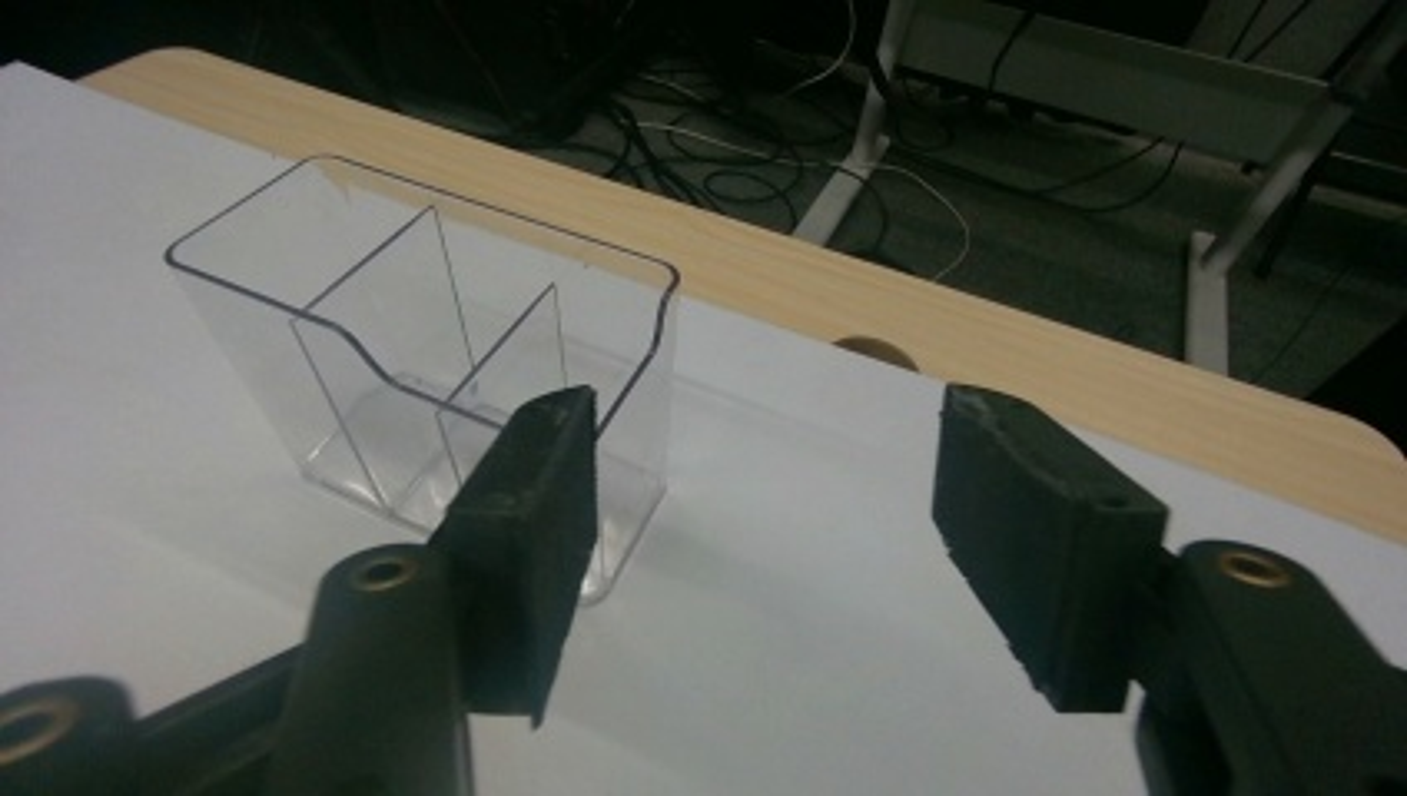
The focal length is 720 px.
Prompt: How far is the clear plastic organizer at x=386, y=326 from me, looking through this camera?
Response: 0.237 metres

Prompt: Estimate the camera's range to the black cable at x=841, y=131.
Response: 1.750 metres

